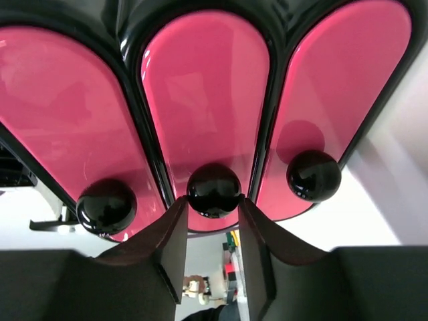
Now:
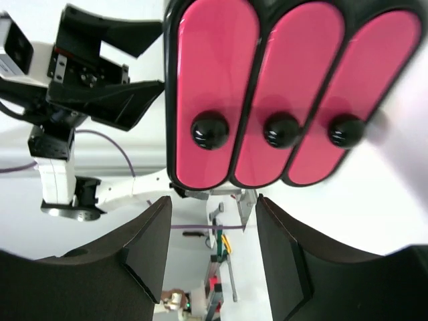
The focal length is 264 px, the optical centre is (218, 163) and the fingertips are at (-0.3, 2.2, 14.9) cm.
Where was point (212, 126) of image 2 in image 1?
[105, 204]
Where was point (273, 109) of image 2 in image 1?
[196, 163]
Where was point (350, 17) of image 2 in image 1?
[274, 29]
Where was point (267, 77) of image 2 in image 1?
[165, 129]
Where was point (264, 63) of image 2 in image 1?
[150, 113]
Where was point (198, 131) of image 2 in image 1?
[85, 213]
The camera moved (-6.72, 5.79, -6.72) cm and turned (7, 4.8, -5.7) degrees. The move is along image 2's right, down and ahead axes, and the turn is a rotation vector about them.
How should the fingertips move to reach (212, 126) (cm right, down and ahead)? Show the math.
Same point in image 1: (105, 204)
Lens distortion: small
With the camera's turn undone = (105, 204) rotated by (-7, -4.8, 5.7) degrees = (69, 227)
Disparity in x = 69 − 212 = -143 px
Pixels from centre = 69 − 218 = -149 px
Depth = (focal length × move right − pixels from centre × move ahead) ÷ disparity = (264 × (-6.72) − (-149) × (-6.72)) ÷ (-143) = (-1774.08 − 1001.28) ÷ (-143) = -2775.36 ÷ (-143) = 19.4 cm
Right of the camera = (x − centre x) × depth ÷ focal length = (212 − 218) × 19.4 ÷ 264 = -0.4 cm
Down from the camera = (y − centre y) × depth ÷ focal length = (126 − 163) × 19.4 ÷ 264 = -2.7 cm
Offset = (right, down, depth) − fingertips = (-0.4, -2.7, 19.4) − (-0.3, 2.2, 14.9) = (-0.1, -4.9, 4.5) cm
If I closed now, would that point be between the fingertips? no
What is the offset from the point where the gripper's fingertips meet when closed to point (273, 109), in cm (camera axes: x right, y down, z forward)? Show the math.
Same point in image 1: (196, 163)
Lens distortion: small
With the camera's turn undone = (196, 163) rotated by (-7, -4.8, 5.7) degrees = (172, 192)
Disparity in x = 172 − 273 = -101 px
Pixels from centre = 172 − 218 = -46 px
Depth = (focal length × move right − pixels from centre × move ahead) ÷ disparity = (264 × (-6.72) − (-46) × (-6.72)) ÷ (-101) = (-1774.08 − 309.12) ÷ (-101) = -2083.2 ÷ (-101) = 20.6 cm
Right of the camera = (x − centre x) × depth ÷ focal length = (273 − 218) × 20.6 ÷ 264 = 4.3 cm
Down from the camera = (y − centre y) × depth ÷ focal length = (109 − 163) × 20.6 ÷ 264 = -4.2 cm
Offset = (right, down, depth) − fingertips = (4.3, -4.2, 20.6) − (-0.3, 2.2, 14.9) = (4.6, -6.4, 5.7) cm
If I closed now, would that point be between the fingertips? no
